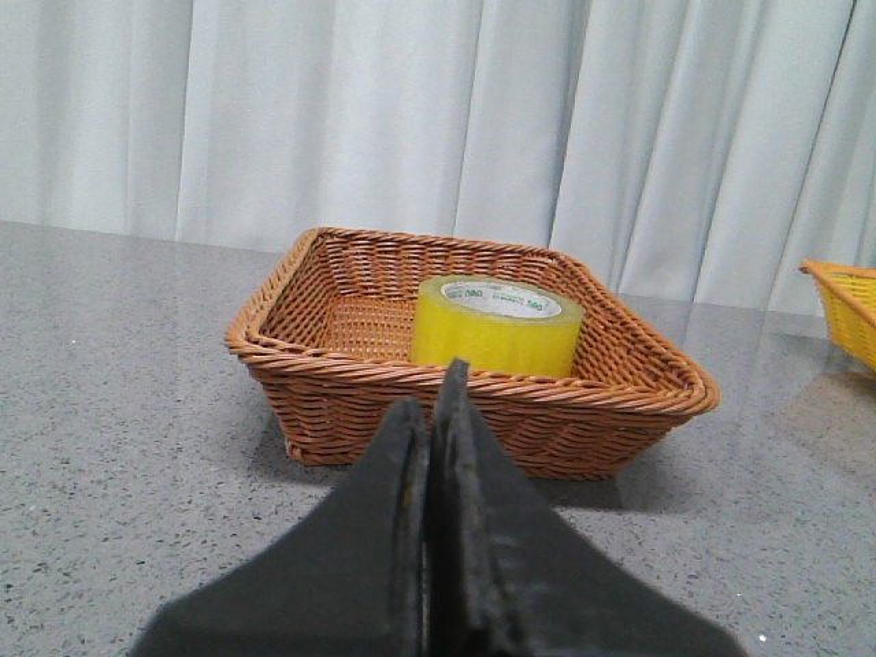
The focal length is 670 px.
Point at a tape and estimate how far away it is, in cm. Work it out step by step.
Position in the image: (509, 327)
Edges: (415, 316), (578, 333)
Span in pixels = sqrt((578 - 415)^2 + (333 - 316)^2) = 164 px
Actual span ≈ 10.5 cm
Distance from the camera = focal length * actual span / span in pixels = 670 * 10.5 / 164 = 42.9 cm
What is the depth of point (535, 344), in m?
0.403
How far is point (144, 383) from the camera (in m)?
0.408
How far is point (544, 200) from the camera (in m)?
0.785
